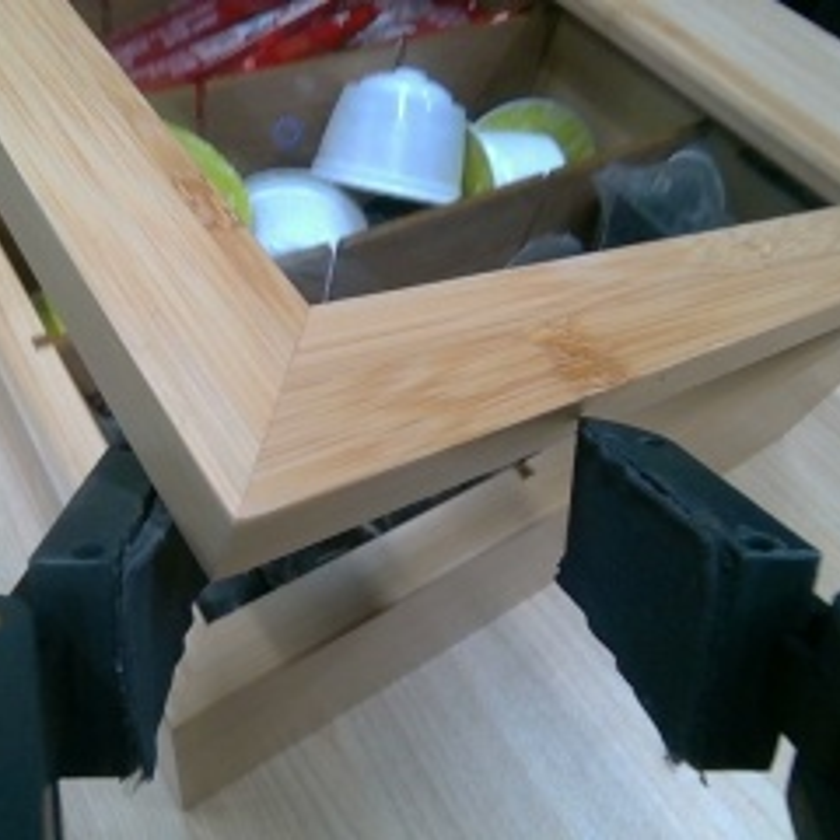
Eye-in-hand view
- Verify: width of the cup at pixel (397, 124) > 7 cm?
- no
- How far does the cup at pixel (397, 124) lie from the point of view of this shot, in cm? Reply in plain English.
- That's 21.6 cm.
